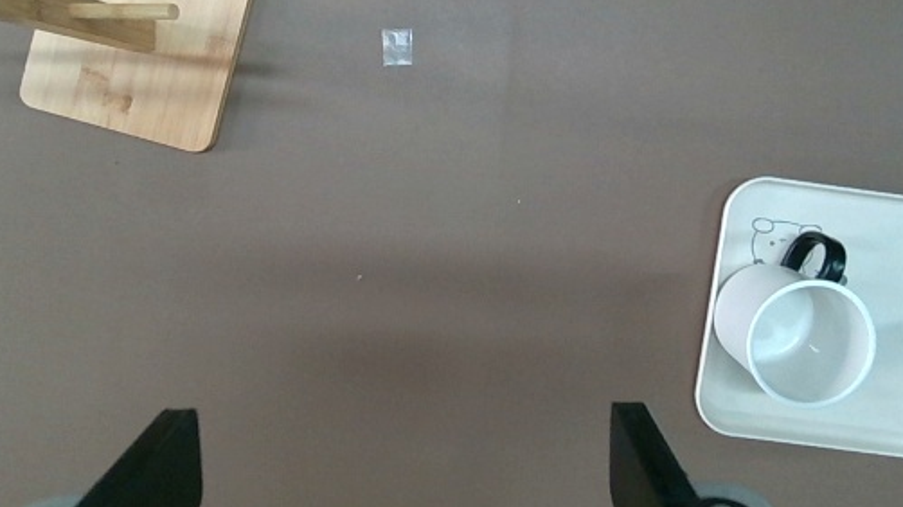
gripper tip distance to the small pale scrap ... 440 millimetres.
